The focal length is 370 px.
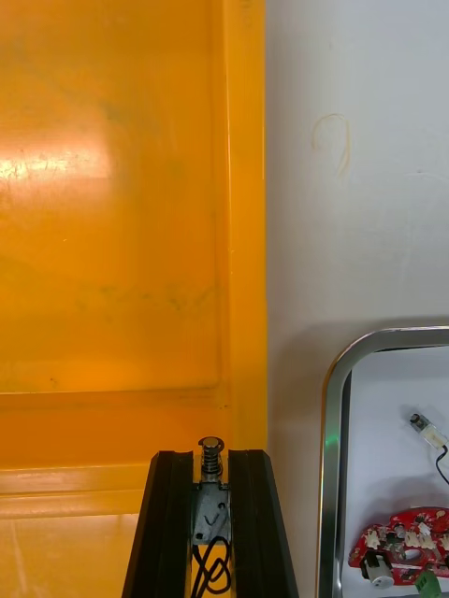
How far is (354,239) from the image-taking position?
0.22m

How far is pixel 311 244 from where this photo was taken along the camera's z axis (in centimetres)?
22.3

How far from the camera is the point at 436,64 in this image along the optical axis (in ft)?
0.66

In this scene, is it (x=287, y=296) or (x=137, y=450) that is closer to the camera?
(x=137, y=450)

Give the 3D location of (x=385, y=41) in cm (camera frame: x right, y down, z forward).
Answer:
(9.2, -13.5, 19.7)

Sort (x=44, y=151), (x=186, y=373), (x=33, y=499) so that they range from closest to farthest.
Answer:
(x=33, y=499) → (x=44, y=151) → (x=186, y=373)

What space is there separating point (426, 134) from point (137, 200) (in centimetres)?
17.1

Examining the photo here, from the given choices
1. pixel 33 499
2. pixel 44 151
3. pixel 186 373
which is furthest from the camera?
pixel 186 373

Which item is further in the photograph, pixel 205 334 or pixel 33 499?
pixel 205 334

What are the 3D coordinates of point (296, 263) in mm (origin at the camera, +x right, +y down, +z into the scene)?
(50, -17, 225)

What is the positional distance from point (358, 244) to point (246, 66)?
0.13 m

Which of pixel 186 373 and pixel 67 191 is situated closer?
pixel 67 191

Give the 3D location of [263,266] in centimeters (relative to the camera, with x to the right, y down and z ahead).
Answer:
(2.0, -1.0, 15.7)

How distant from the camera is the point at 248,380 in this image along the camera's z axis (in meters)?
0.17

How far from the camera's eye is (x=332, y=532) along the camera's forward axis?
237 millimetres

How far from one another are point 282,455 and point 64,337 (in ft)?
0.55

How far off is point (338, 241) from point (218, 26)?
131 millimetres

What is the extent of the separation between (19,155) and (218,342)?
15.9cm

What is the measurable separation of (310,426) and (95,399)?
0.476 feet

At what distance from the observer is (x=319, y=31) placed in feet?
0.64

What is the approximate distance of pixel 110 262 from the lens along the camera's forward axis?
220mm

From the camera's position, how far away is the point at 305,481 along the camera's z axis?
26.4 cm

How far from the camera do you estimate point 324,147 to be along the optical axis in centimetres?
20.9
